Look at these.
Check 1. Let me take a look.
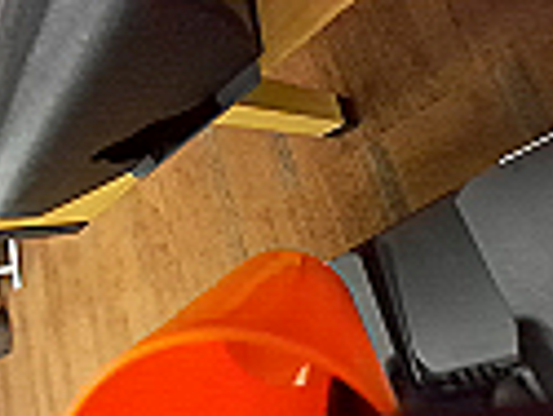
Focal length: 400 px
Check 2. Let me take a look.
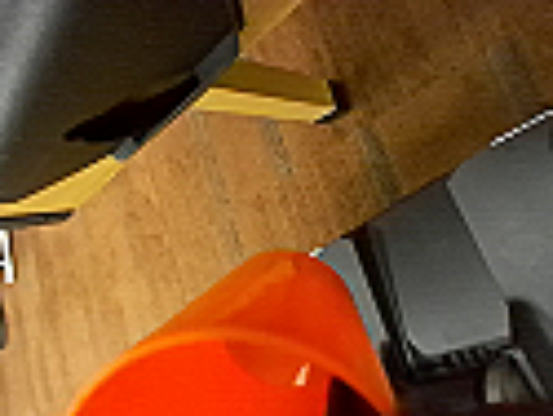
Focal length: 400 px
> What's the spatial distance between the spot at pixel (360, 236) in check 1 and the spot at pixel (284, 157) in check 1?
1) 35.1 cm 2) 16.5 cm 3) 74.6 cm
1)
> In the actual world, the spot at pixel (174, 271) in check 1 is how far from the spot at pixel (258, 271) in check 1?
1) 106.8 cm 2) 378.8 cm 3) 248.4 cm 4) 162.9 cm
4)
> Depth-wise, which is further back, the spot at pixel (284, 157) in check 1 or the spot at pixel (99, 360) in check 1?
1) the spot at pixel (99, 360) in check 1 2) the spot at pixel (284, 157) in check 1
1)
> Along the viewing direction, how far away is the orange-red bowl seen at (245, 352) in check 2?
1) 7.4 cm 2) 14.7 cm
2)
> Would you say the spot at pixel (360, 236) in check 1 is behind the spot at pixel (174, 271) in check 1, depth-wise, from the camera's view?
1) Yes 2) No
2)
